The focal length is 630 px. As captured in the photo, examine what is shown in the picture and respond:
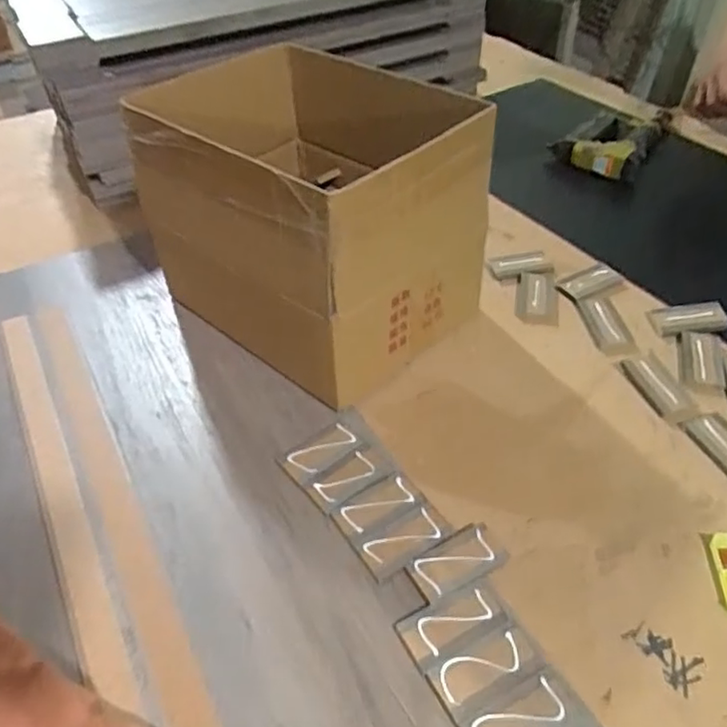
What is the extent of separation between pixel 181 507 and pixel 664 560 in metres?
0.421

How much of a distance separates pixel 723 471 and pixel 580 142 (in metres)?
0.617

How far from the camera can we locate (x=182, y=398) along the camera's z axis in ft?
2.239

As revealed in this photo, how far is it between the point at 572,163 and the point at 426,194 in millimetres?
537

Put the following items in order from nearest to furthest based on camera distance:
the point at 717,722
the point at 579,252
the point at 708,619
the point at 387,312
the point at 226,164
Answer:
the point at 717,722
the point at 708,619
the point at 226,164
the point at 387,312
the point at 579,252

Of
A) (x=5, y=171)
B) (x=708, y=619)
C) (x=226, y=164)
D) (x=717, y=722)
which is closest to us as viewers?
(x=717, y=722)

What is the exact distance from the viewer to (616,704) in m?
0.457

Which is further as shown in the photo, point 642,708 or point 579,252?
point 579,252

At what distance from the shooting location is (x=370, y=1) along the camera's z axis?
3.210ft

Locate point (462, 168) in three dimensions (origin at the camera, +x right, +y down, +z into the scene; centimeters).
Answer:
(9.6, -18.9, 61.4)

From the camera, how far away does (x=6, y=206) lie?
39.65 inches

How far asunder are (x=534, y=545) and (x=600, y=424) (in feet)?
0.553

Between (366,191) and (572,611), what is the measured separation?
1.242 ft

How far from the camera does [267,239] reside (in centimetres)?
58.7

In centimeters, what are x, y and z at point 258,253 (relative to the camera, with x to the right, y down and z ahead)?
(-10.1, -10.6, 61.0)

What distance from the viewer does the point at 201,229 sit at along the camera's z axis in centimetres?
65.7

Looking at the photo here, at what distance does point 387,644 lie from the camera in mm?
483

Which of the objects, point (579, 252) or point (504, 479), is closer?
point (504, 479)

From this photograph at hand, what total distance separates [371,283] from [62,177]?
747 mm

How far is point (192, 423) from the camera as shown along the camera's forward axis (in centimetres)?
65.7

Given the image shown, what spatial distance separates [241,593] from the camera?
52.0cm

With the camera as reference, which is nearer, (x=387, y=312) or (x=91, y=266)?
(x=387, y=312)

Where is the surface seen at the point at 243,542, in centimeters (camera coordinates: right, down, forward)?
(-10.5, 15.5, 54.9)
